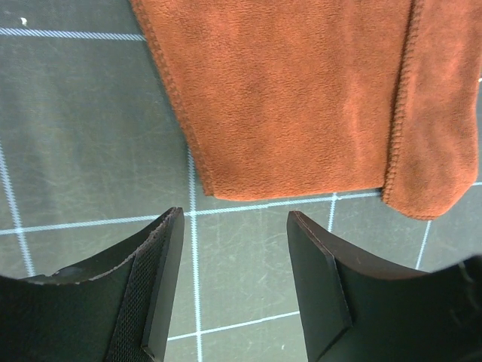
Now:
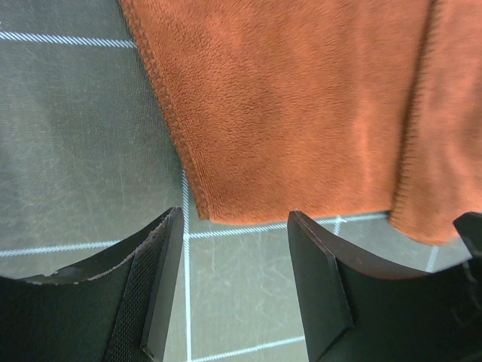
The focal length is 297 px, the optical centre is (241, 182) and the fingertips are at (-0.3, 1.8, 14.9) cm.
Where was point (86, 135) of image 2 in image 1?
[101, 120]
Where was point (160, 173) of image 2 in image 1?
[168, 153]
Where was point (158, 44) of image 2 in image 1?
[164, 36]
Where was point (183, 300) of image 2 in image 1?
[191, 274]
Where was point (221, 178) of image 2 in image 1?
[223, 157]
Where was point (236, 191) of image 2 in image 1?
[237, 169]
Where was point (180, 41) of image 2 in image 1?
[183, 33]
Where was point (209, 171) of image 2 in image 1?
[212, 151]
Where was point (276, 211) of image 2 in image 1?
[275, 187]
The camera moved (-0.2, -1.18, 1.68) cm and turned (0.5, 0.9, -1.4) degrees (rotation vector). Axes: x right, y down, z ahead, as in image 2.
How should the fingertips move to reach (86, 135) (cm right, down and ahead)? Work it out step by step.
Match in image 1: (101, 120)
Lens distortion: small
Without the rotation = (101, 120) rotated by (-0.5, -0.9, 1.4) degrees = (97, 119)
Parallax in y = 119 − 135 = -16 px
Pixels from centre = 119 − 182 = -63 px
Depth = (focal length × move down − pixels from centre × move ahead) / parallax = (297 × (-1.18) − (-63) × 1.68) / (-16) = (-350.46 − (-105.84)) / (-16) = -244.62 / (-16) = 15.3 cm
Right of the camera = (x − centre x) × depth / focal length = (86 − 241) × 15.3 / 297 = -8.0 cm
Down from the camera = (y − centre y) × depth / focal length = (135 − 182) × 15.3 / 297 = -2.4 cm
Offset = (right, down, depth) − fingertips = (-8.0, -2.4, 15.3) − (-0.3, 1.8, 14.9) = (-7.7, -4.2, 0.4) cm
If I closed now, would that point be between the fingertips? no
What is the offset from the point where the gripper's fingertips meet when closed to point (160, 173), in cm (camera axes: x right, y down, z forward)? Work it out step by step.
Match in image 1: (168, 153)
Lens distortion: small
Without the rotation = (168, 153) rotated by (-0.5, -0.9, 1.4) degrees = (164, 154)
Parallax in y = 154 − 173 = -19 px
Pixels from centre = 154 − 182 = -28 px
Depth = (focal length × move down − pixels from centre × move ahead) / parallax = (297 × (-1.18) − (-28) × 1.68) / (-19) = (-350.46 − (-47.04)) / (-19) = -303.42 / (-19) = 16.0 cm
Right of the camera = (x − centre x) × depth / focal length = (160 − 241) × 16.0 / 297 = -4.4 cm
Down from the camera = (y − centre y) × depth / focal length = (173 − 182) × 16.0 / 297 = -0.5 cm
Offset = (right, down, depth) − fingertips = (-4.4, -0.5, 16.0) − (-0.3, 1.8, 14.9) = (-4.1, -2.3, 1.1) cm
If I closed now, would that point be between the fingertips? no
